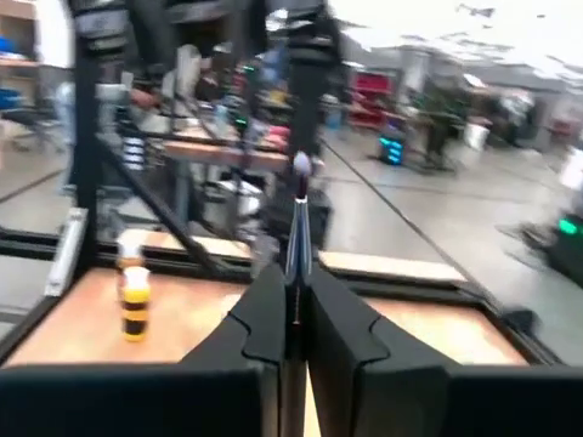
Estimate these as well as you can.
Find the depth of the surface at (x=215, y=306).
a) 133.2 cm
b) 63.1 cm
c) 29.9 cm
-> b) 63.1 cm
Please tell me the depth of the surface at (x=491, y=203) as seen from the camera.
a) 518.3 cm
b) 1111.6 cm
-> a) 518.3 cm
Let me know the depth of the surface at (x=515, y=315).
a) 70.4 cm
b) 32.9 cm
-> a) 70.4 cm
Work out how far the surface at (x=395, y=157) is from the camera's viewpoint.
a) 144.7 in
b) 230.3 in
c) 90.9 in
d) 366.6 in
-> b) 230.3 in
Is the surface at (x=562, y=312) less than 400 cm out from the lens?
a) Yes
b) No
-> a) Yes
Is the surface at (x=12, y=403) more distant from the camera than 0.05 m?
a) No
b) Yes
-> a) No
